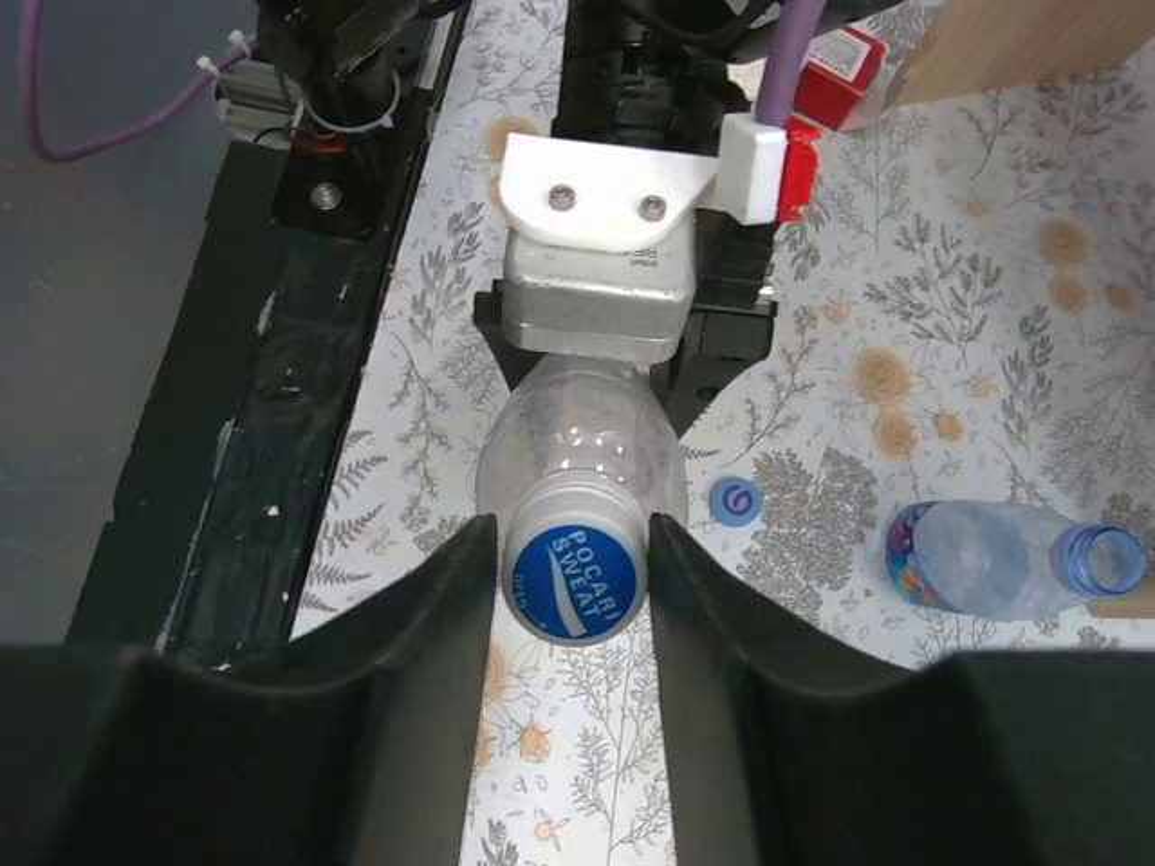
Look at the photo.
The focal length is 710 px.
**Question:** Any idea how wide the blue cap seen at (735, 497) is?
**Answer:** around 1.3 inches

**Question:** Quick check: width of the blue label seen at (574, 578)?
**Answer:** around 1.0 inches

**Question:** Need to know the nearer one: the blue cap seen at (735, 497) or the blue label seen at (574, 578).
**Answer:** the blue label

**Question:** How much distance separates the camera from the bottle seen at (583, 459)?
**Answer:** around 6.6 inches

